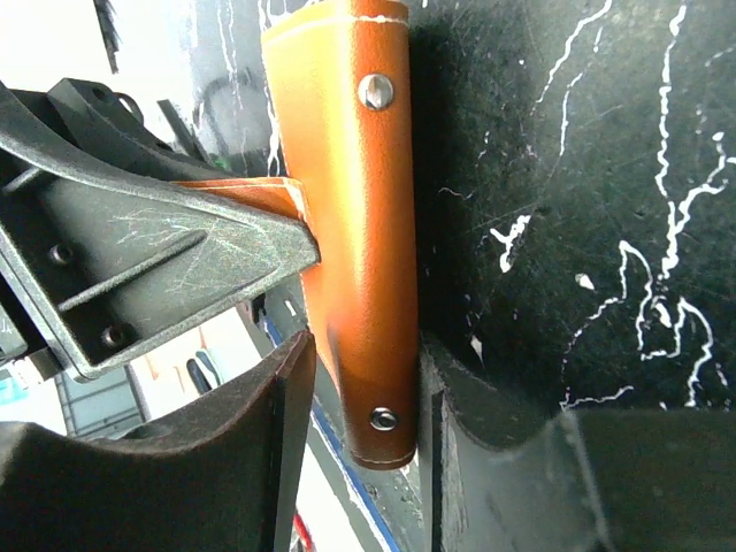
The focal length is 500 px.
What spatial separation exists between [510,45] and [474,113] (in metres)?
0.016

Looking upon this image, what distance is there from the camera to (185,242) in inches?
6.04

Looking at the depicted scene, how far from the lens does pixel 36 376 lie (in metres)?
0.154

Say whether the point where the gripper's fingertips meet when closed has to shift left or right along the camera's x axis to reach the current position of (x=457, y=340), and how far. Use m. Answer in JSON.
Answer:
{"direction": "right", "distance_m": 0.027}

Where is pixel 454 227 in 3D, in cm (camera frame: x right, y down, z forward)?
(2.1, -1.2, 12.2)

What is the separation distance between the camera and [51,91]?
7.36 inches

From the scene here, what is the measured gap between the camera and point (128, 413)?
2232 mm

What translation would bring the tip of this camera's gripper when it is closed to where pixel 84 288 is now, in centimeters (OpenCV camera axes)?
(-8.8, -1.5, 1.1)

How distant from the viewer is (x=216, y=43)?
9.41 inches

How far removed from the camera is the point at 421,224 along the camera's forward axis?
135 mm

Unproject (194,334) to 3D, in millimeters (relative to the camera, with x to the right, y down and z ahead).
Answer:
(-240, 81, 701)

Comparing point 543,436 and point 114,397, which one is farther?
point 114,397

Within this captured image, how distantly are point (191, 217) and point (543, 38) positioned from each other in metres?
0.110

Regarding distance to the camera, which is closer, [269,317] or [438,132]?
[438,132]

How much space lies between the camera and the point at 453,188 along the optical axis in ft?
0.388

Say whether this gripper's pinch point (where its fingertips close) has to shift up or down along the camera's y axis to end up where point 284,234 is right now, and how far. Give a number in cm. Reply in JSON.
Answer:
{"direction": "up", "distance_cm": 3.1}

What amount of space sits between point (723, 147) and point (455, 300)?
7.5cm

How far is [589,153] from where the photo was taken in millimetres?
83

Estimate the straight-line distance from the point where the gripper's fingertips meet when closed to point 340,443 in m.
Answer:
0.139

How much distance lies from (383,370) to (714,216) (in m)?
0.075

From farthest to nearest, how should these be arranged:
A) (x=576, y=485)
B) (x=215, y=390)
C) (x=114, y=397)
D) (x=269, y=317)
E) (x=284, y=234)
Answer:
(x=114, y=397), (x=269, y=317), (x=284, y=234), (x=215, y=390), (x=576, y=485)

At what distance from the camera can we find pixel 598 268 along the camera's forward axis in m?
0.089

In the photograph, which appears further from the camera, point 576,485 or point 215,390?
point 215,390

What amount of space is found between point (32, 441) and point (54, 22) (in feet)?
2.085

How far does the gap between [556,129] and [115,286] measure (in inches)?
5.43

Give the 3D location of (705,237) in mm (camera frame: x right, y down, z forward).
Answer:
(49, -6, 70)

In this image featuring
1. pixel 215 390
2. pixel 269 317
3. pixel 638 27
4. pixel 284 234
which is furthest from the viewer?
pixel 269 317
